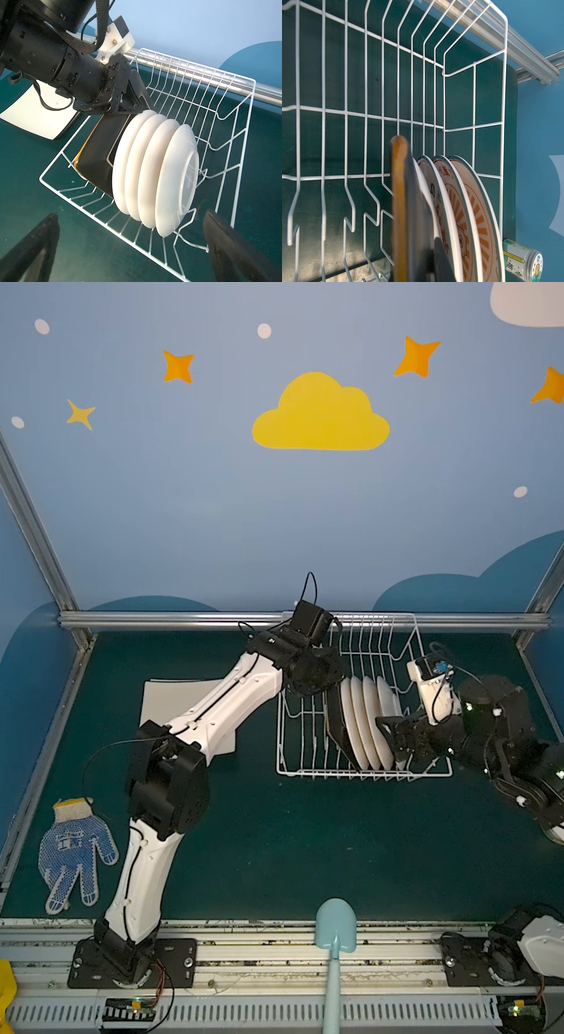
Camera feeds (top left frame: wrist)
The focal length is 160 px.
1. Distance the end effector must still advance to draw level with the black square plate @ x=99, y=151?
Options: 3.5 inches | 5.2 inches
5.2 inches
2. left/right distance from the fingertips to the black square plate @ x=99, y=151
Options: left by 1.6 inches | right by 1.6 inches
left by 1.6 inches
